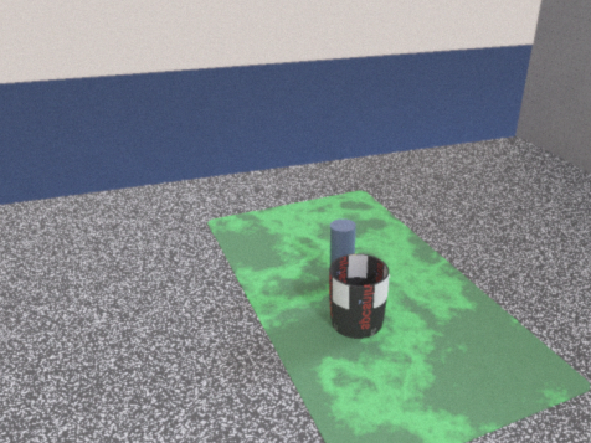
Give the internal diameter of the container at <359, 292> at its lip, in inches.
2.4

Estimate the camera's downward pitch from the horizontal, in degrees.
29

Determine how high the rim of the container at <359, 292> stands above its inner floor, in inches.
2.8

